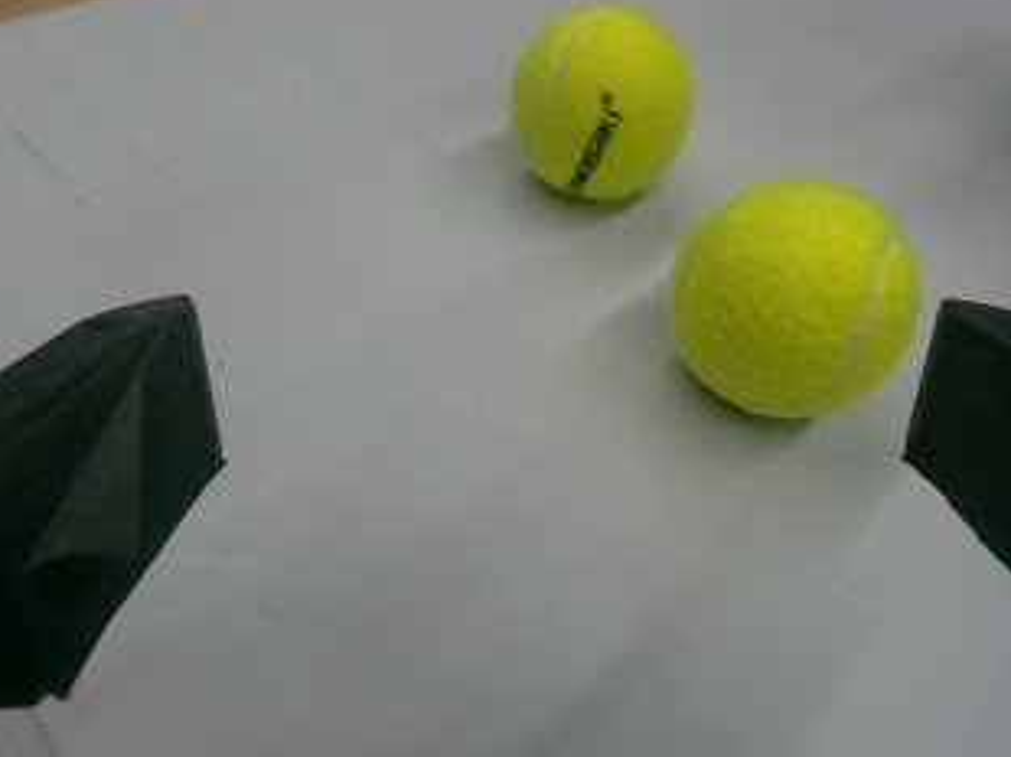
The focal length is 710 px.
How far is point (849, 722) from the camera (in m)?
0.162
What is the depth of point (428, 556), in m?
0.181
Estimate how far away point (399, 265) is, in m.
0.248
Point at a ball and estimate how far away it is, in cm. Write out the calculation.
Position in the image: (797, 269)
Edges: (673, 298), (918, 298)
Size in pixels = 918 - 673 = 245 px
True size ≈ 6.2 cm
Depth = focal length × true size / size in pixels = 710 × 6.2 / 245 = 18.0 cm
